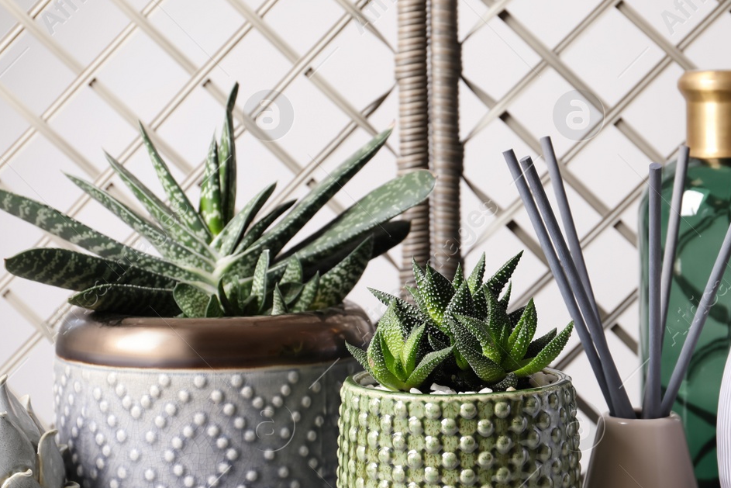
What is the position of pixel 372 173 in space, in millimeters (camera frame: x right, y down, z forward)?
(6, -63, 994)

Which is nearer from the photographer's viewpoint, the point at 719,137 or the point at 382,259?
the point at 719,137

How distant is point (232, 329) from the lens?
61 centimetres

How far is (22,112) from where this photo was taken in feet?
2.63

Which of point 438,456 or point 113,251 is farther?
point 113,251

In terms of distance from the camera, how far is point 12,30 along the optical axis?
814 millimetres

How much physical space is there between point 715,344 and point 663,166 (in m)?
0.12

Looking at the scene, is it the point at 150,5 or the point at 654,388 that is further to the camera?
the point at 150,5

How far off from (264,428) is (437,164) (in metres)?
0.24

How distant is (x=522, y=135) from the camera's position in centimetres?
77

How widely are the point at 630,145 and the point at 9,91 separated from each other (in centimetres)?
46

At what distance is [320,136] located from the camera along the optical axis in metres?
0.93

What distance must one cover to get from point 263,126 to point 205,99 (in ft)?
1.04

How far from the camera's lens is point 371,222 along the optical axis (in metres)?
0.66

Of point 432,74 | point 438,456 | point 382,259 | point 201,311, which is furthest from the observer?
point 382,259

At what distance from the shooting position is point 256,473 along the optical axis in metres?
0.62

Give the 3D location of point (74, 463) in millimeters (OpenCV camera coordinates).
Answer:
(-168, 127, 645)

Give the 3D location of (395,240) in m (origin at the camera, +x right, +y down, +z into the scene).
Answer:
(0.02, 0.00, 0.70)

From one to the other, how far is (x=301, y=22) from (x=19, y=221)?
1.29ft

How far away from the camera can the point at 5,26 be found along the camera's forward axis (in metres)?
1.21

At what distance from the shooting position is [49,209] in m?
0.66

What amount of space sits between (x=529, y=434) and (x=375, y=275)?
541 mm

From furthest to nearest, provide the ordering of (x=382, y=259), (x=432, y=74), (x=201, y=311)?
(x=382, y=259)
(x=432, y=74)
(x=201, y=311)
